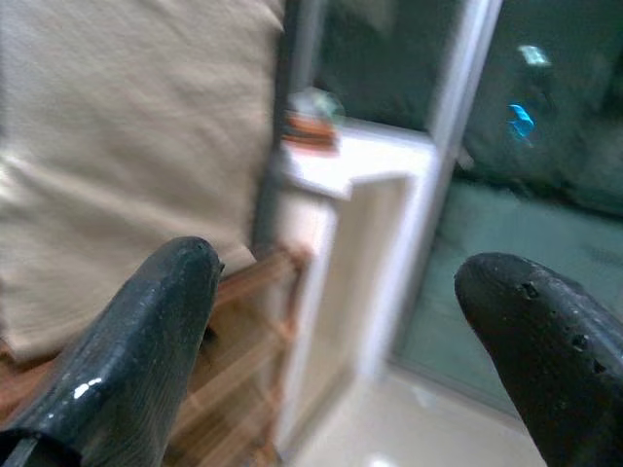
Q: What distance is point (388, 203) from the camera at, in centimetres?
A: I'd say 91.8 cm.
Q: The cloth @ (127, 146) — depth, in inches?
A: About 12.4 in.
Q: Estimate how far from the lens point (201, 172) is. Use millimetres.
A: About 399 mm.
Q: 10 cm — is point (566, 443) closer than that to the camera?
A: yes
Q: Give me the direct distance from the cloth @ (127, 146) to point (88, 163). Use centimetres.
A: approx 3.4 cm
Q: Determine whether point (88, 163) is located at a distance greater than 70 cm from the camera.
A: no
